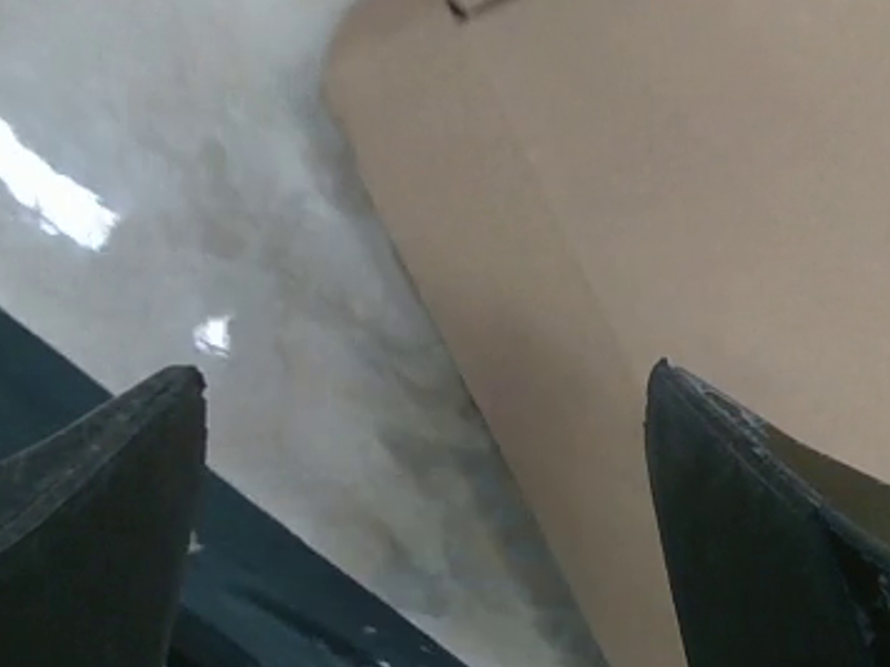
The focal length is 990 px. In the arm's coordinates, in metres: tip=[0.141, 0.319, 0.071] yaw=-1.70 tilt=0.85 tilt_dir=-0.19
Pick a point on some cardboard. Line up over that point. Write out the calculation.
Cardboard: pixel (836, 128)
Spot straight below the gripper: (404, 343)
Offset right in the image ≈ 0.079 m
Offset up in the image ≈ 0.044 m
Image right, in the arm's axes = (cos(yaw), sin(yaw)) = (cos(-1.70), sin(-1.70)) = (-0.129, -0.992)
Image up, in the arm's axes = (-sin(yaw), cos(yaw)) = (0.992, -0.129)
Move = offset right × image right + offset up × image up = 0.079 × (-0.129, -0.992) + 0.044 × (0.992, -0.129) = (0.033, -0.084) m
Target = tip + move = (0.141, 0.319) + (0.033, -0.084) = (0.174, 0.235) m
Distance to move = √(0.033² + (-0.084)²) = 0.090 m
Lined up before the move (within 0.02 m)? 0.090 ≥ 0.02, so no
